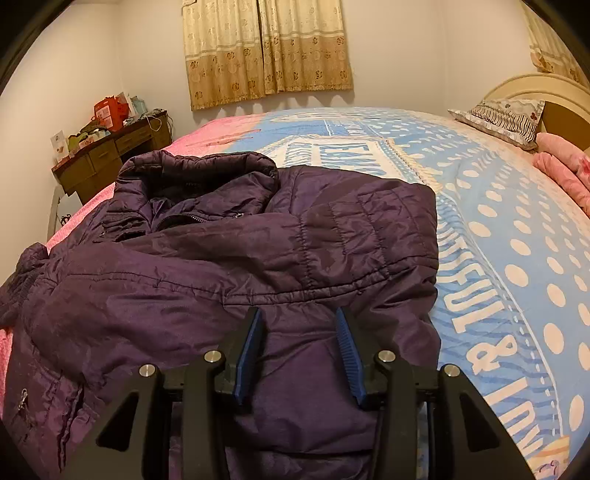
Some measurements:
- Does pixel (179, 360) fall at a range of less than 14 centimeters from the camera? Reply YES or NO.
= YES
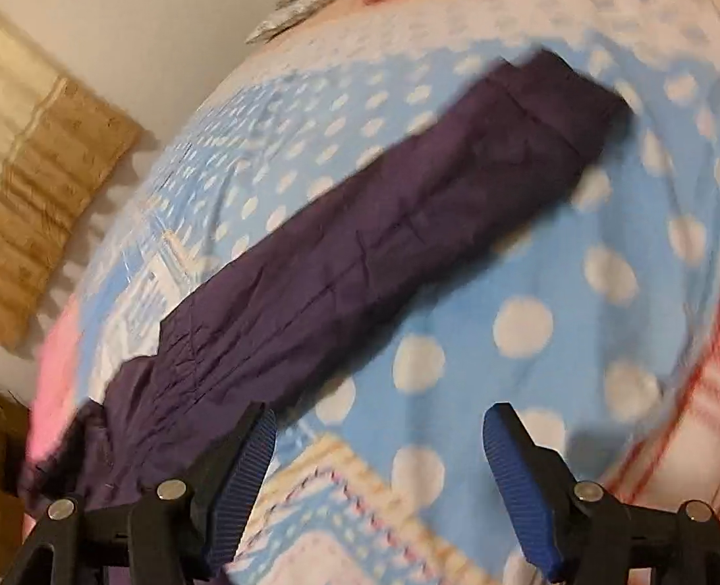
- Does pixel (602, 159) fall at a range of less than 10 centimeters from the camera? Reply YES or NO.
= NO
